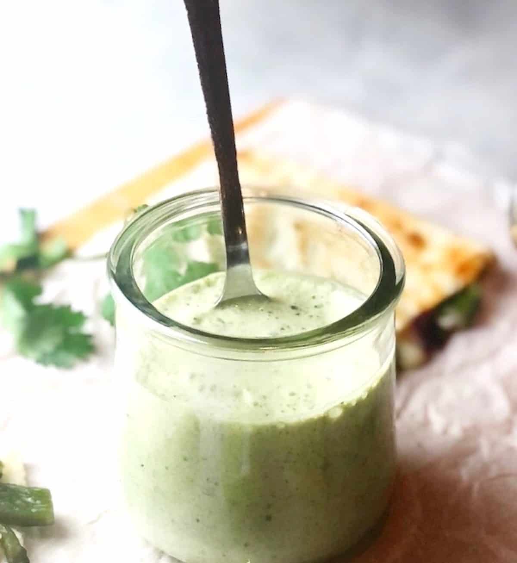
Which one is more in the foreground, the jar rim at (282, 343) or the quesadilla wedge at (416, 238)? The jar rim
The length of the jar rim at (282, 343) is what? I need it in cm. 7 cm
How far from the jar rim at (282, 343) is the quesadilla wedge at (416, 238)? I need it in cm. 18 cm
